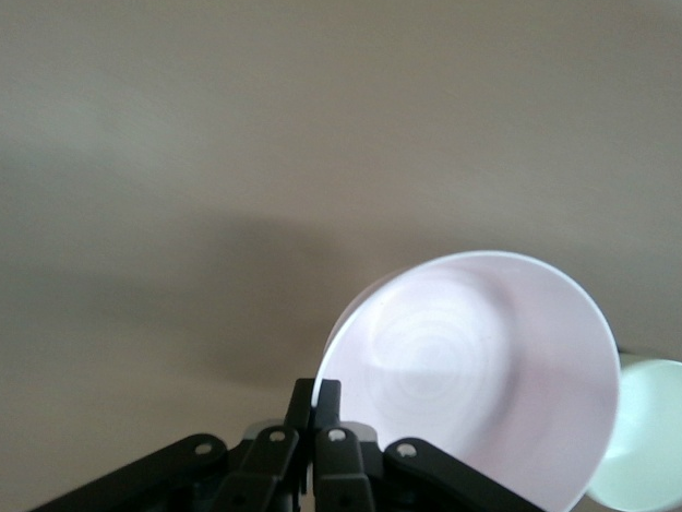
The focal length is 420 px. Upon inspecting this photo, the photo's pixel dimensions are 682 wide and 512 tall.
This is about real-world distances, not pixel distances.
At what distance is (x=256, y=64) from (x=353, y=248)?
136mm

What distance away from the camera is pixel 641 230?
317 millimetres

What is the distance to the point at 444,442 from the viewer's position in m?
0.191

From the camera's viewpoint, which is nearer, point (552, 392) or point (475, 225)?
point (552, 392)

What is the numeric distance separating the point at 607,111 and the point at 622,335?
0.561 feet

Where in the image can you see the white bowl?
(646, 457)

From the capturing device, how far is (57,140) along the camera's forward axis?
0.268 metres

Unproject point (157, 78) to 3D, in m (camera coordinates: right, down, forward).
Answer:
(-0.117, -0.113, 0.269)

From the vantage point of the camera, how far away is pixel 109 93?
0.878 feet

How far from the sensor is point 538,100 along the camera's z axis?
296mm

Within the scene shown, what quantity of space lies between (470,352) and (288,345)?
148 mm

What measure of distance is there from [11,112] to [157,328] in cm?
16.1

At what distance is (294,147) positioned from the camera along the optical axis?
0.283 m

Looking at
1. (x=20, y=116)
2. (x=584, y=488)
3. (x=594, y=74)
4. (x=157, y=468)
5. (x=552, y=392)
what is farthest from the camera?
(x=594, y=74)

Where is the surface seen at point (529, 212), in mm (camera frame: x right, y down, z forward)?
(137, -32, 306)

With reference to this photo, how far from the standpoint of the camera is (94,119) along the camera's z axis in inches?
10.58

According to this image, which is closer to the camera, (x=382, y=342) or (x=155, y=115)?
(x=382, y=342)

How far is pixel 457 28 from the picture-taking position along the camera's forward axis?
284 millimetres
